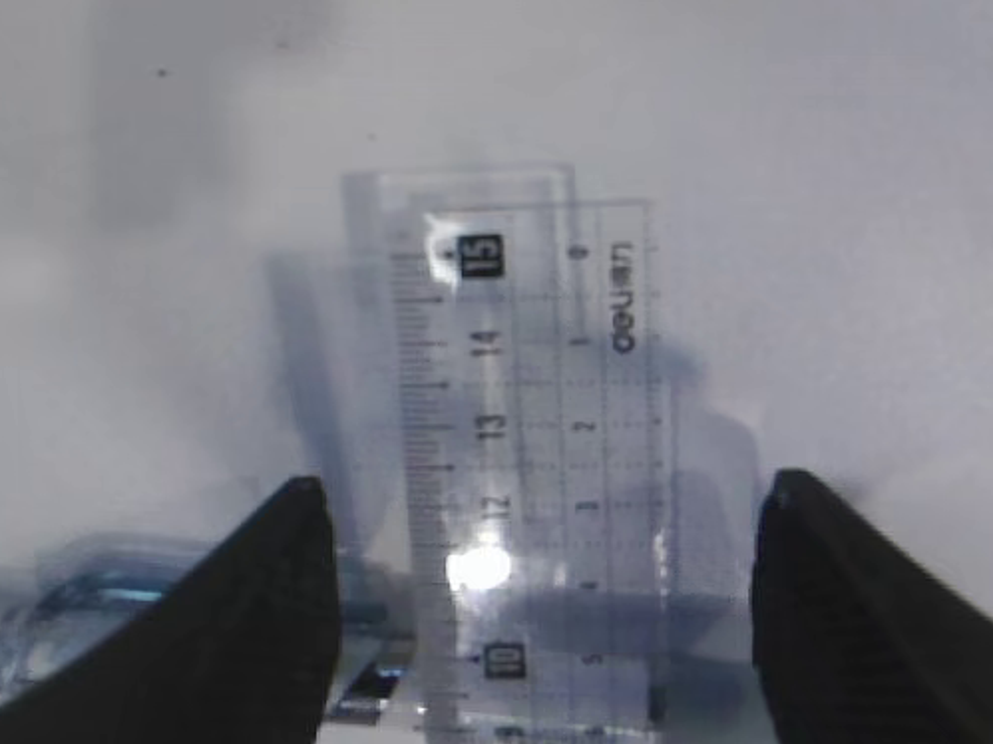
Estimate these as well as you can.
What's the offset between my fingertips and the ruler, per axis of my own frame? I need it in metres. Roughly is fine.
left: 0.00, up: 0.03, forward: 0.00

